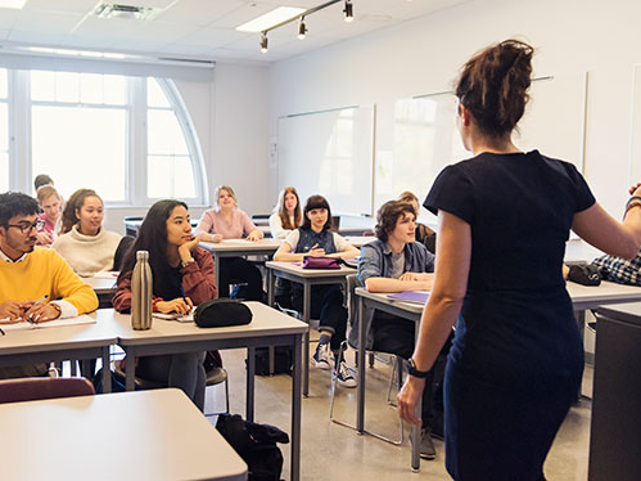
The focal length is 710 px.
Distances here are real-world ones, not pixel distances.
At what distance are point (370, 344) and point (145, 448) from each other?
7.72 ft

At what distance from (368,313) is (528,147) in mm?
2830

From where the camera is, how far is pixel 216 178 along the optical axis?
10.7m

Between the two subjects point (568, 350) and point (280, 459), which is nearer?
point (568, 350)

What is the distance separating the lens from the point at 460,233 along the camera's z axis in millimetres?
1571

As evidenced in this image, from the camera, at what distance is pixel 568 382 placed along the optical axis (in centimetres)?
161

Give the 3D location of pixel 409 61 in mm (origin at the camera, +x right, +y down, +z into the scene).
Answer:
(933, -1886, 7501)

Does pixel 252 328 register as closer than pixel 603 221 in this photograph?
No

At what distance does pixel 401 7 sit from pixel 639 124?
278 cm

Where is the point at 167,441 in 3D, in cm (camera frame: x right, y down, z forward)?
(-33, 44, 156)

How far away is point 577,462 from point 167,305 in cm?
214

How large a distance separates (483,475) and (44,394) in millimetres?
1182

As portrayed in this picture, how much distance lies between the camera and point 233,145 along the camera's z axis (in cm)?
1077

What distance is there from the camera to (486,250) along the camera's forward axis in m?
1.57

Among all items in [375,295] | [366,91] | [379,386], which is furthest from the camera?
[366,91]

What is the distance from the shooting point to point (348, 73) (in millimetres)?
8624

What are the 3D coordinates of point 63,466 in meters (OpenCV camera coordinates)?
(-0.51, 0.44, 1.40)

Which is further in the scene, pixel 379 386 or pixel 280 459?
pixel 379 386

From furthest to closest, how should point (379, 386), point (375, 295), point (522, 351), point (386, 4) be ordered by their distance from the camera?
point (386, 4)
point (379, 386)
point (375, 295)
point (522, 351)

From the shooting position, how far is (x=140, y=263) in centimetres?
266

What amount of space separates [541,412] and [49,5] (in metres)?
7.03

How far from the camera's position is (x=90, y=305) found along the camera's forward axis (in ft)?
9.99

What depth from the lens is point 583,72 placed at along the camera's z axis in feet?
17.9
